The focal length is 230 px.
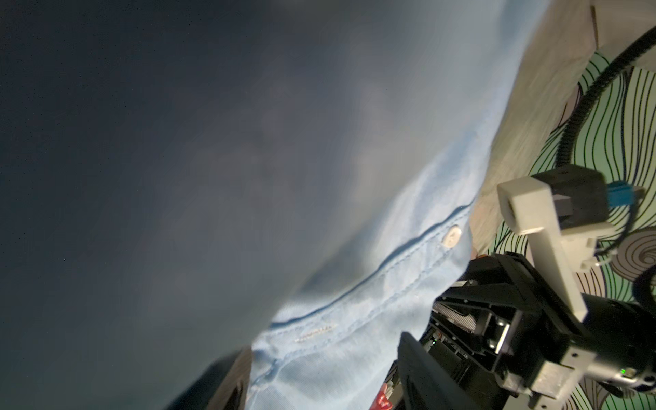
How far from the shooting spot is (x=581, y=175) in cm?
13.3

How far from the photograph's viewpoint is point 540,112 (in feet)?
1.026

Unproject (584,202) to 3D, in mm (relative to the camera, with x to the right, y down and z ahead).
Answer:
(151, -5, 132)

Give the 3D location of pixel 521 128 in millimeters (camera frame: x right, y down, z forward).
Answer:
(243, -94, 280)

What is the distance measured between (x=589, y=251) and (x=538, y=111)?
9.75 inches

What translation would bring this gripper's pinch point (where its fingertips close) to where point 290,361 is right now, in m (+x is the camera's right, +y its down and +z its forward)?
(-0.018, 0.032, 0.041)

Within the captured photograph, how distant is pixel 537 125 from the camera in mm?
339

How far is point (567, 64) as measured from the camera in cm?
29.5

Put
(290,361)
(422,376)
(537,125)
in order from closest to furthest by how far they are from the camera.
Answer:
1. (422,376)
2. (290,361)
3. (537,125)

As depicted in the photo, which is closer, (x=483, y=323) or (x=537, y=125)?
(x=483, y=323)

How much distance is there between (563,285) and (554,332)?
0.030 metres

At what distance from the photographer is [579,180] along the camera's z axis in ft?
0.433

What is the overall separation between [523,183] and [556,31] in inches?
6.40

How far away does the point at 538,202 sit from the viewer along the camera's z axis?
142 mm

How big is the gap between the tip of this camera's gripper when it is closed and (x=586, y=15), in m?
0.416

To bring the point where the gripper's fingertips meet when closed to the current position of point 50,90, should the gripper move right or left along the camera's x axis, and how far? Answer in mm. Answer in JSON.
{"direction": "left", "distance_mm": 52}

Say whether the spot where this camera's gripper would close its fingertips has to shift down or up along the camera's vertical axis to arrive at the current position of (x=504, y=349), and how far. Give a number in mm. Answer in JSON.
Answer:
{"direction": "down", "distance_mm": 44}

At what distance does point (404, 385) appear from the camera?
0.087 metres

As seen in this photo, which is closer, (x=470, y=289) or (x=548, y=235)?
(x=548, y=235)

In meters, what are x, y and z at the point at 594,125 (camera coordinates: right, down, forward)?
(0.538, -0.157, 0.455)

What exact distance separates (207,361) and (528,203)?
0.640 feet

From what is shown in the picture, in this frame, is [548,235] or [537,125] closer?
[548,235]

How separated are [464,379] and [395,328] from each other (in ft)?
1.266

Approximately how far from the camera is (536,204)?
143 millimetres

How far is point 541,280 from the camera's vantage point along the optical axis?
17.2 centimetres

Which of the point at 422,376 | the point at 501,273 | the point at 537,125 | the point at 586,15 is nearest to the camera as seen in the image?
the point at 422,376

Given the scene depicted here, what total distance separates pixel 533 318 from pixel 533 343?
16mm
